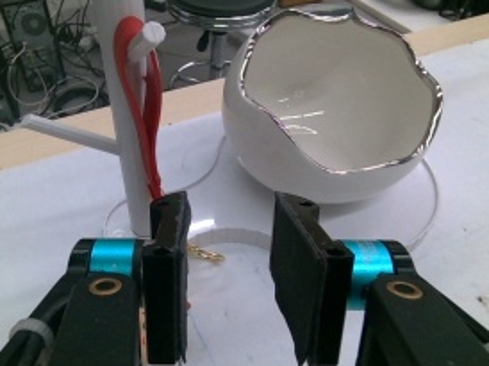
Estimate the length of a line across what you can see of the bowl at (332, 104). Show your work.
True size ≈ 12.7 cm
Edge pixels: (232, 62), (422, 153)
Size in pixels = √((422 - 232)² + (153 - 62)²) = 211 px
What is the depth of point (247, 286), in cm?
24.4
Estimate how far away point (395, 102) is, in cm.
26.2
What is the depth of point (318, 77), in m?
0.296
